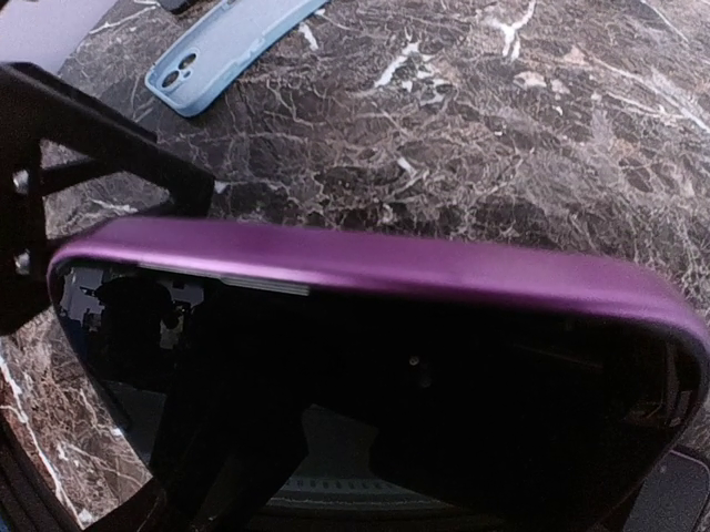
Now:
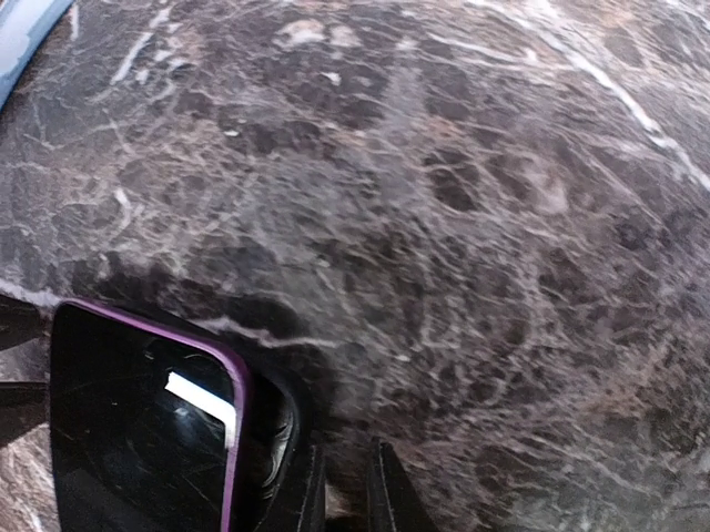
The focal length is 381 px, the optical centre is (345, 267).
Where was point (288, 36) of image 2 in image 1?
[523, 80]
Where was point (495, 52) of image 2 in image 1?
[643, 106]
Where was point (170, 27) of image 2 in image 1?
[423, 57]
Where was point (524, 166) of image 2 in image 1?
[670, 170]
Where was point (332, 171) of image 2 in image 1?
[570, 163]
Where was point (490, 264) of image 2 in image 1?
[663, 222]
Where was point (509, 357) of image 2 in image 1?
[681, 278]
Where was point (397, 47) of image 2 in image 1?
[591, 97]
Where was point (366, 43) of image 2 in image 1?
[573, 92]
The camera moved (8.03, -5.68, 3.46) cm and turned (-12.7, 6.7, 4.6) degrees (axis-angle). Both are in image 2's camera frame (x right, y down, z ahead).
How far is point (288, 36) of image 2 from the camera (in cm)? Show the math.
In image 1: (523, 80)
Lens distortion: too large to triangulate
Depth ≈ 10.9 cm
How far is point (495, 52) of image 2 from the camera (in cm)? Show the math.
In image 1: (643, 106)
Lens distortion: too large to triangulate
Depth ≈ 9.8 cm
